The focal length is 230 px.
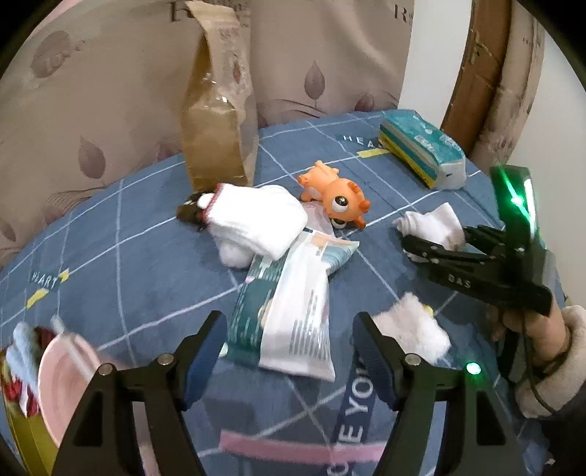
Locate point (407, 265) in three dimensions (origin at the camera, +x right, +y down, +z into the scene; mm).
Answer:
(128, 14, 219)

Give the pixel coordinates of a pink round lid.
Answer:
(64, 370)

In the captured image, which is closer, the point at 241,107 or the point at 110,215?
the point at 241,107

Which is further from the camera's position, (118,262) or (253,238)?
(118,262)

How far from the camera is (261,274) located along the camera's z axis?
18.0cm

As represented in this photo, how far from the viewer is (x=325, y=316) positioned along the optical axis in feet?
0.49

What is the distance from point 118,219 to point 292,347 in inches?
11.49

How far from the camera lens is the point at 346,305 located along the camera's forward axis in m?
0.19

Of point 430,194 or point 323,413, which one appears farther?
point 430,194

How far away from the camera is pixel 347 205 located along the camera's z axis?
8.37 inches

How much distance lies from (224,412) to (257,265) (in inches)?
4.97

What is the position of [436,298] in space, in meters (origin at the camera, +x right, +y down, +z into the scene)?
(0.154, 0.048, 0.194)

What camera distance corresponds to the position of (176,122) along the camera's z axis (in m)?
0.30

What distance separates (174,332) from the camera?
17.4 cm

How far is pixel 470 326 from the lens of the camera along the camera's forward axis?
0.17 m

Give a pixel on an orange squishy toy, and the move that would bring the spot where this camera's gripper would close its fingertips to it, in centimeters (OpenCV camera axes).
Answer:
[335,200], offset (4.6, -8.6, 8.3)

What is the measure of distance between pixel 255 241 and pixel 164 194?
0.20 m

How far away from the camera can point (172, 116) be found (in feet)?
0.95

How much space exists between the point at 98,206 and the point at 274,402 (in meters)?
0.38
